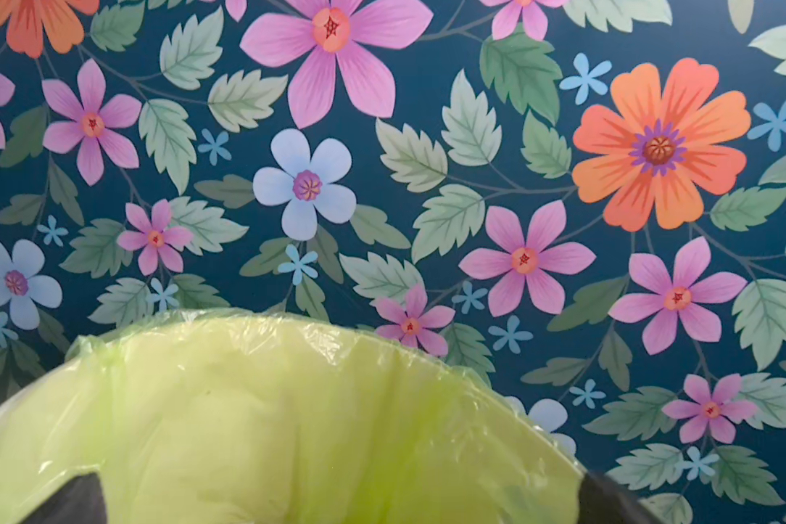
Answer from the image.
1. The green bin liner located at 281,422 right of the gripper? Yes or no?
no
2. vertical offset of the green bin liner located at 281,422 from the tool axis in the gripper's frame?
down: 142 millimetres
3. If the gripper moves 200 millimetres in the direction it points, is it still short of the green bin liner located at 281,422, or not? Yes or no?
no
